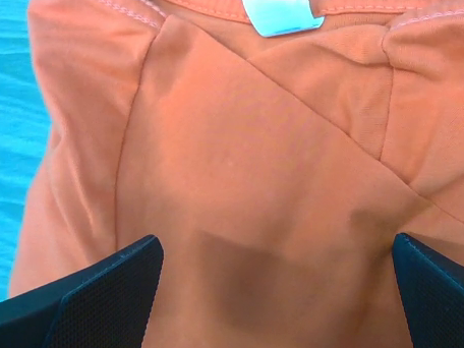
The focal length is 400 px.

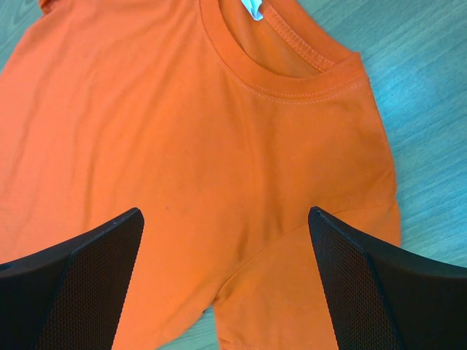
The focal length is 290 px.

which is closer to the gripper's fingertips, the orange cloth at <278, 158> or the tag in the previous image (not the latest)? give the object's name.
The orange cloth.
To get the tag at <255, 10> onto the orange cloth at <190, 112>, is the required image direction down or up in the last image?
Down.
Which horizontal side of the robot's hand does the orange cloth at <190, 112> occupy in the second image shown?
Left.
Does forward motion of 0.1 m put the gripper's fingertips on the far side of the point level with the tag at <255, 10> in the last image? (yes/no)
No.
